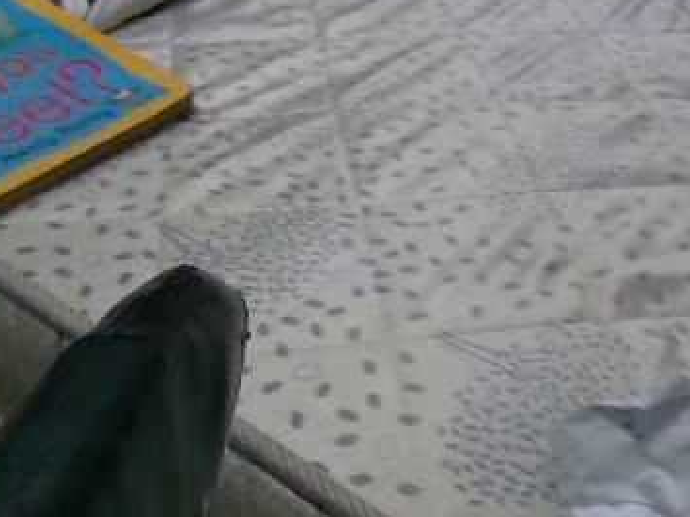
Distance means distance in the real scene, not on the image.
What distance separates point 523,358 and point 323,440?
93 millimetres

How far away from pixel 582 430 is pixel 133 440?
23.3 cm

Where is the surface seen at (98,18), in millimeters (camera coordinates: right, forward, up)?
(-162, 549, 159)

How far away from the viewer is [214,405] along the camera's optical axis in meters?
0.091

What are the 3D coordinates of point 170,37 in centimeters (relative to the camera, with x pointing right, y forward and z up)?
(-11.7, 55.7, 15.0)

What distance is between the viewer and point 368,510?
28.0cm

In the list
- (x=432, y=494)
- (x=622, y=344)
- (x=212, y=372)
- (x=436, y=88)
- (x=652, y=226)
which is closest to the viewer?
(x=212, y=372)

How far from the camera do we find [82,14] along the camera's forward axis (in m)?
0.545

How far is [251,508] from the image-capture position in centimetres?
29.5

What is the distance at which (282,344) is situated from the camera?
0.340 m

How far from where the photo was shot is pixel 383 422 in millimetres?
308

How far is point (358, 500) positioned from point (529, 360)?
98mm

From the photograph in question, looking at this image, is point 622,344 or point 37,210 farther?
point 37,210

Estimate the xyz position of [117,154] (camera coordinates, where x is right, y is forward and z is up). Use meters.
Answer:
(-0.124, 0.452, 0.057)

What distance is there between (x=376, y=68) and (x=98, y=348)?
468 millimetres

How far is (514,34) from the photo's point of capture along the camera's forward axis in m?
0.561

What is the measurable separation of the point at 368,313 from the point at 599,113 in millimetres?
227

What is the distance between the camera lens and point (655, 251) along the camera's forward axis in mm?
380

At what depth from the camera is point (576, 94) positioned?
497 mm

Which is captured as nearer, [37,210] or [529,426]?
[529,426]

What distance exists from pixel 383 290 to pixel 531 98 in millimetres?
202

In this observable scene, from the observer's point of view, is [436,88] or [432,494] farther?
[436,88]

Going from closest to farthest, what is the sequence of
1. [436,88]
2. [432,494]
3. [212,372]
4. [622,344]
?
[212,372] < [432,494] < [622,344] < [436,88]
